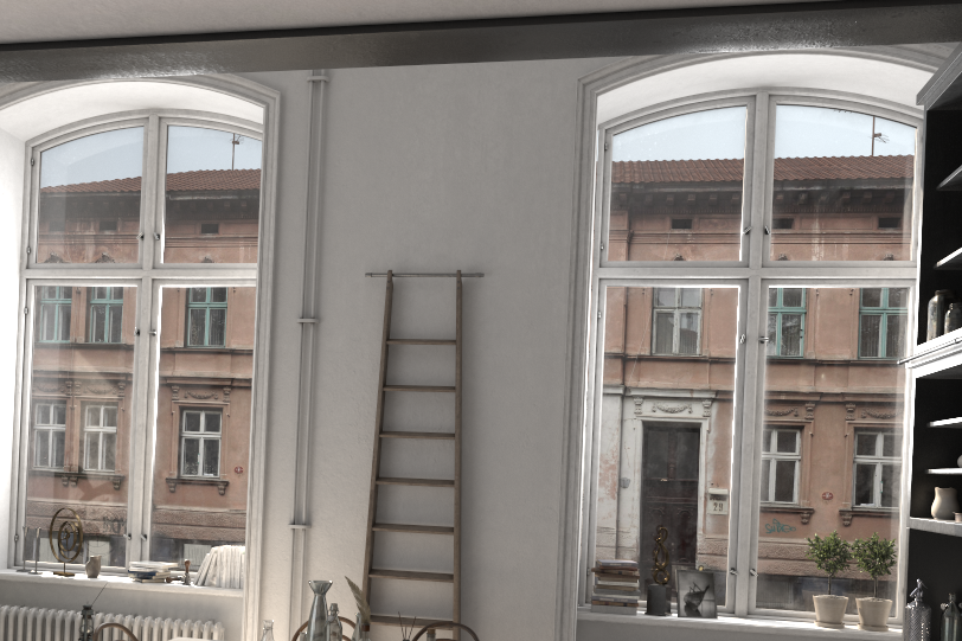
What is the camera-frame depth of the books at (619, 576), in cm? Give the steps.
Opposite edges: (595, 575), (639, 575)
Physical span across the view ≈ 24.5 cm
Apparent span = 639 − 595 = 44 px
Focal length ≈ 1050 px
Distance = focal length × physical span ÷ apparent span = 1050 × 24.5 ÷ 44 = 584.7 cm
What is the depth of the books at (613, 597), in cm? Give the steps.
Opposite edges: (592, 597), (639, 597)
Physical span across the view ≈ 26.8 cm
Apparent span = 639 − 592 = 47 px
Distance = focal length × physical span ÷ apparent span = 1050 × 26.8 ÷ 47 = 598.7 cm
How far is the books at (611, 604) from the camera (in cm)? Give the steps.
Opposite edges: (590, 603), (638, 603)
Physical span across the view ≈ 26.9 cm
Apparent span = 638 − 590 = 48 px
Distance = focal length × physical span ÷ apparent span = 1050 × 26.9 ÷ 48 = 588.4 cm
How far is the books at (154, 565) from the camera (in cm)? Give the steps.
Opposite edges: (129, 564), (179, 566)
Physical span across the view ≈ 31.0 cm
Apparent span = √((179 − 129)² + (566 − 564)²) = 50 px
Distance = focal length × physical span ÷ apparent span = 1050 × 31.0 ÷ 50 = 651.0 cm
